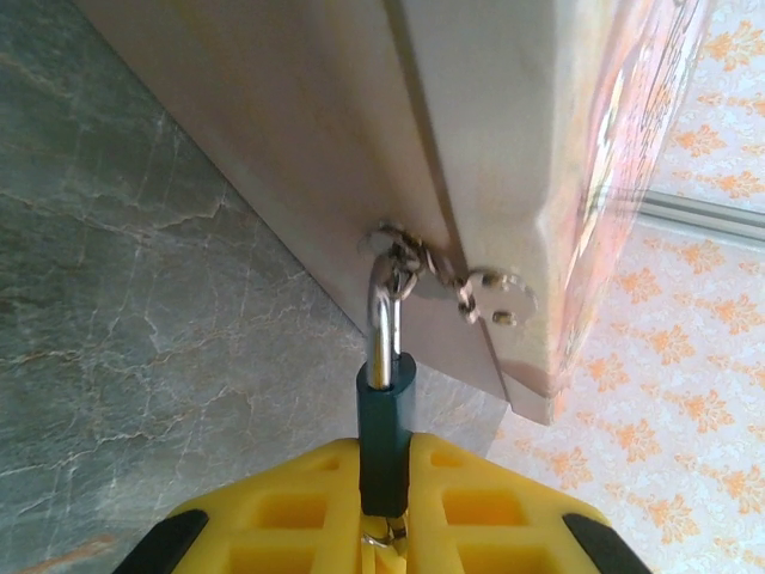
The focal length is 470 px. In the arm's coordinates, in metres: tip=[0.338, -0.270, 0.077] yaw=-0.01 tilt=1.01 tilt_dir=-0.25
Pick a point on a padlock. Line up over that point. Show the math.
Padlock: at (386, 377)
Where the gripper would land: (172, 342)
Offset right in the picture ~ 0.004 m
Offset up in the picture ~ 0.021 m (measured in the arm's xy plane; from this camera angle, the point appears below the landing spot)
Picture right, in the arm's axes = (cos(yaw), sin(yaw)) = (cos(-0.01), sin(-0.01)) = (1.000, -0.010)
Picture up, in the arm's axes = (-sin(yaw), cos(yaw)) = (0.010, 1.000)
Move = offset right * picture right + offset up * picture up = 0.004 * (1.000, -0.010) + 0.021 * (0.010, 1.000) = (0.004, 0.021) m
New position = tip + move = (0.338, -0.270) + (0.004, 0.021) = (0.342, -0.249) m
Length of the move = sqrt(0.004**2 + 0.021**2) = 0.021 m
Lined up already (within 0.02 m)? 0.021 >= 0.02, so no
